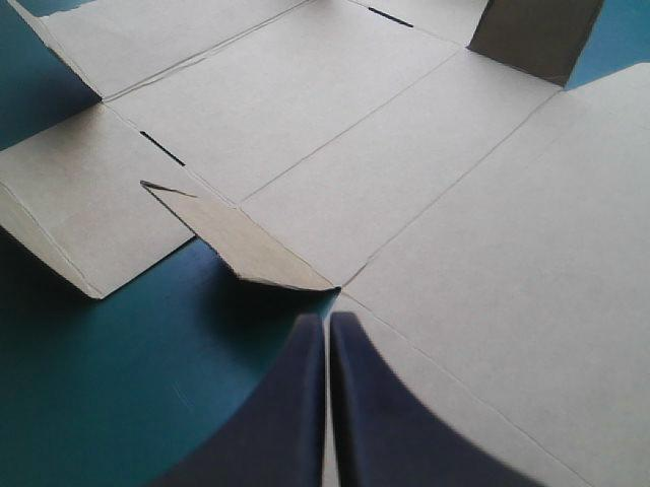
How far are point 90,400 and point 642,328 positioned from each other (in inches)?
11.95

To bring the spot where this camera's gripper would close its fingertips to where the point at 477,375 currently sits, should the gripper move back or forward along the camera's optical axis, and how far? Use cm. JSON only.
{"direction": "forward", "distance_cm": 14.9}

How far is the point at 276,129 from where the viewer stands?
411mm

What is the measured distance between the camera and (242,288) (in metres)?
0.310

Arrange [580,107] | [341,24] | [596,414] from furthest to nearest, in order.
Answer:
[341,24] → [580,107] → [596,414]

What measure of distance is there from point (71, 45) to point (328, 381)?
0.516 m

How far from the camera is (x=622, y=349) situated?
0.907ft

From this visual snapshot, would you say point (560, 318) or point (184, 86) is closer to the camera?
point (560, 318)

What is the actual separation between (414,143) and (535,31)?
16.8 cm

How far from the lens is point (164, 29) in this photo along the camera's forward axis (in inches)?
20.55

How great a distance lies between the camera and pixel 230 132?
410 mm

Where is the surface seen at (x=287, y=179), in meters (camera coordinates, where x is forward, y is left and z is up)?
(0.372, 0.024, 0.029)

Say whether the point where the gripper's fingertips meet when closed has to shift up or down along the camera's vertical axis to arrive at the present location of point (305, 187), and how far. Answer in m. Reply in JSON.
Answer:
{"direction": "up", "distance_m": 0.055}

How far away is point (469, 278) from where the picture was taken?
309 mm

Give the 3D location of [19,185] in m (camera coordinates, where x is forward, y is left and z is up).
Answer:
(0.377, 0.224, 0.025)

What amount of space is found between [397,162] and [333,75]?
127 millimetres

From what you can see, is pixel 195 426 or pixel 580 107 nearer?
pixel 195 426

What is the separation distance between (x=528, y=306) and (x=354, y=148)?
172 mm

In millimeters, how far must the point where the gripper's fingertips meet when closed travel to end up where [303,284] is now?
188

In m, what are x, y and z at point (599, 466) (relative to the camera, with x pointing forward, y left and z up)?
(0.238, -0.131, -0.117)

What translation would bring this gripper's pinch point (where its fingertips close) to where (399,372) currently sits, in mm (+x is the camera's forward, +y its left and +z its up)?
(152, -41, -52)

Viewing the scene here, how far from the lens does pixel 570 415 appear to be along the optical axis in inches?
10.01

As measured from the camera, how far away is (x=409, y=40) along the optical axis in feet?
1.616

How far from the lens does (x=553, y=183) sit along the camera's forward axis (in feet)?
1.181

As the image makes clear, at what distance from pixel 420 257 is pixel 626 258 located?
12.6 centimetres

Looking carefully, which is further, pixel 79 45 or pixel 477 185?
pixel 79 45

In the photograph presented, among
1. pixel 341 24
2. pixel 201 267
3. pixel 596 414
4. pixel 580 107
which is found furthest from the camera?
pixel 341 24
